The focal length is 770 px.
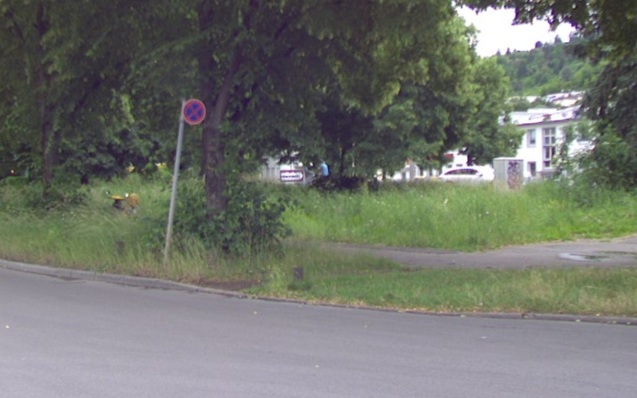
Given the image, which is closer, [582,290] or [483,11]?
[582,290]

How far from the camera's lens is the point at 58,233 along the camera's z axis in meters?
16.9

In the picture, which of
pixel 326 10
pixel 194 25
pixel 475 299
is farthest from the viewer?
pixel 194 25

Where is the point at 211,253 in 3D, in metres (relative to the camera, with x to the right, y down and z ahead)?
(-1.93, 0.96, 13.70)

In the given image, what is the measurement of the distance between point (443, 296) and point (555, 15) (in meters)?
6.07

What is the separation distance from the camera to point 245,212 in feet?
47.8

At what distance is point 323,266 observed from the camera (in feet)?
46.0

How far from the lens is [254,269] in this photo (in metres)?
13.1

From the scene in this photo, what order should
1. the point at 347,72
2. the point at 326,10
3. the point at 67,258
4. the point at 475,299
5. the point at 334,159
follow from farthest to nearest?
the point at 334,159, the point at 347,72, the point at 67,258, the point at 326,10, the point at 475,299

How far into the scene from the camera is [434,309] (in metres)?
10.1

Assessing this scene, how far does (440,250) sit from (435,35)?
4810 millimetres

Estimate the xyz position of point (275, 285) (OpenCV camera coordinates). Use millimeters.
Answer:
(-661, 1247, 11469)

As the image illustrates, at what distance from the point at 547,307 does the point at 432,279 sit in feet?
10.3

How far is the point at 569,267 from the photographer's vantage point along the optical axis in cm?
1415

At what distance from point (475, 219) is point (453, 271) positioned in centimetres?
621

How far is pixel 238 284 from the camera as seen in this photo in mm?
12452

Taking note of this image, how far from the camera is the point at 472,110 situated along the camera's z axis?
30.5 m

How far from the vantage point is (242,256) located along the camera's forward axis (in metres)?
13.4

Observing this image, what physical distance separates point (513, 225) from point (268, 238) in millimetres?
8063

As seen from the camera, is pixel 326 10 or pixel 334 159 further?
pixel 334 159

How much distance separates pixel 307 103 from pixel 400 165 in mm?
10453

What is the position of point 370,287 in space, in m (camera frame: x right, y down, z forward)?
(0.74, 1.28, 11.68)

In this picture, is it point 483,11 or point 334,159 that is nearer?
point 483,11
